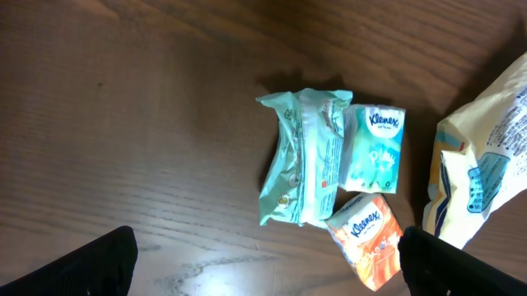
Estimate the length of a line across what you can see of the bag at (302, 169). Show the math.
Real size ≈ 10.8 cm
Edge pixels: (302, 223), (304, 89)
Size in pixels = √((304 - 302)² + (223 - 89)²) = 134 px
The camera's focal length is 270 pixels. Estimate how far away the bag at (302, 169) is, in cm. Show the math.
Depth = focal length × real size / size in pixels = 270 × 10.8 / 134 = 21.8 cm
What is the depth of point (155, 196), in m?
0.224
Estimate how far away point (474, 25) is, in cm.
26.9
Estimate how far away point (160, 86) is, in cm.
21.9
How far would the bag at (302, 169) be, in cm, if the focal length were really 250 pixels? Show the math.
Depth = focal length × real size / size in pixels = 250 × 10.8 / 134 = 20.1 cm
